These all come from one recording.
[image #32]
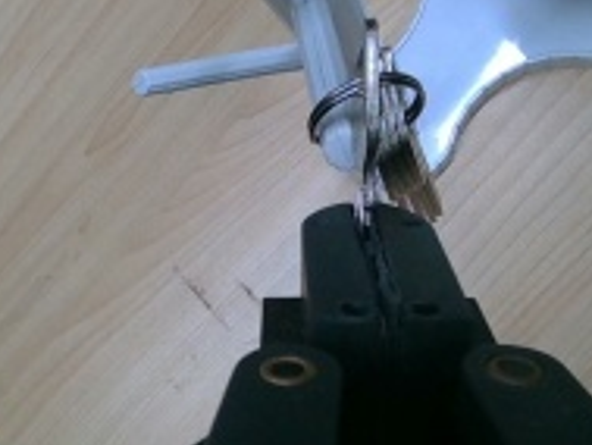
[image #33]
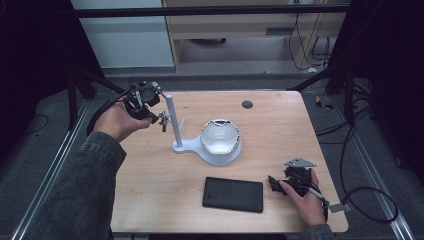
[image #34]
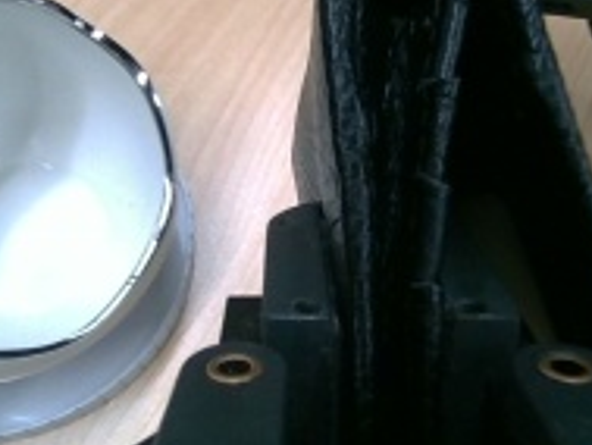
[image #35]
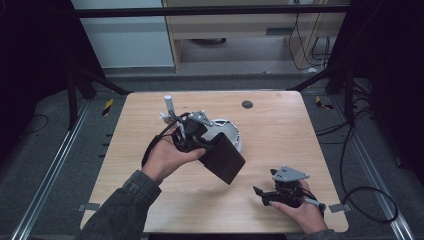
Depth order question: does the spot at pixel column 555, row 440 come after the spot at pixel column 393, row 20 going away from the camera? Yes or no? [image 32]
No
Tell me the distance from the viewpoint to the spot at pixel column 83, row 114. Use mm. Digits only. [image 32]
368
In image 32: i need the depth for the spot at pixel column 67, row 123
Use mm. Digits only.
371
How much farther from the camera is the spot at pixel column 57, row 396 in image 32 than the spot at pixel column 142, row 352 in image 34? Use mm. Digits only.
88
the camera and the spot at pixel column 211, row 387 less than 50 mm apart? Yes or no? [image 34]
No
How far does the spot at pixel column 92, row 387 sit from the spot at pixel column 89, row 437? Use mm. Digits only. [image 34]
22
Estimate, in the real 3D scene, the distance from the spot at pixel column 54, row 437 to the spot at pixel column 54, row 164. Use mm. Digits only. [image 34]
115
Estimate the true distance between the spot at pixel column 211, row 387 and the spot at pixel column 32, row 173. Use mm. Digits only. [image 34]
254
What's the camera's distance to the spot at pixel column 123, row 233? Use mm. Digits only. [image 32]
360
